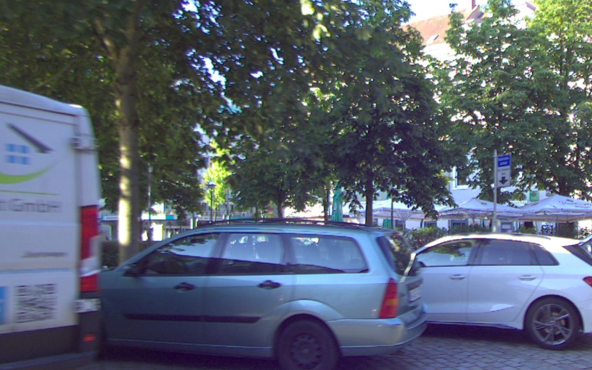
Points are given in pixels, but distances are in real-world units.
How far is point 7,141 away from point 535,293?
19.2 feet

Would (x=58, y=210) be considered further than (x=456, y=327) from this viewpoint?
No

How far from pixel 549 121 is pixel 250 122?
57.4 feet

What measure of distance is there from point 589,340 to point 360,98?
438cm

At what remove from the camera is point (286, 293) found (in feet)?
17.8

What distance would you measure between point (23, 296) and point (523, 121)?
2040 centimetres

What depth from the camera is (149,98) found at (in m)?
10.9

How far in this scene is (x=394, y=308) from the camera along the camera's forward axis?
515 cm

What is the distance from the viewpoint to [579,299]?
6.31 metres

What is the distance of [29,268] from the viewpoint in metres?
4.06

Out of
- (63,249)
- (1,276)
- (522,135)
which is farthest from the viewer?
(522,135)

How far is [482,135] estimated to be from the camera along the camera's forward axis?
870 inches

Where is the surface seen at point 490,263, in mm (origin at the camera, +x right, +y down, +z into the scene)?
(2538, 967, 6970)

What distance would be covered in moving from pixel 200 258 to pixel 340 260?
282 centimetres

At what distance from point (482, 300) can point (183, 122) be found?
6.71 m

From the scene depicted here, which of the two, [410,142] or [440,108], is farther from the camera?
[440,108]

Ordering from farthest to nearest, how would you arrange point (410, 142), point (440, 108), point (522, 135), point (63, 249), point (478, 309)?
point (522, 135)
point (440, 108)
point (410, 142)
point (478, 309)
point (63, 249)

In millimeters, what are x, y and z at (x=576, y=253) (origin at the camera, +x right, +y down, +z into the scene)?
(3557, 823, 6628)

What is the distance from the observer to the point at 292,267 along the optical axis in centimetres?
549

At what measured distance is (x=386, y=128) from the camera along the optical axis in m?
15.8

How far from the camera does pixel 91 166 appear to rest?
4414 mm

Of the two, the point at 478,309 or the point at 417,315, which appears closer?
the point at 417,315

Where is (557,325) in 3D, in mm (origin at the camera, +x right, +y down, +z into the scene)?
(3229, 1661, 6434)
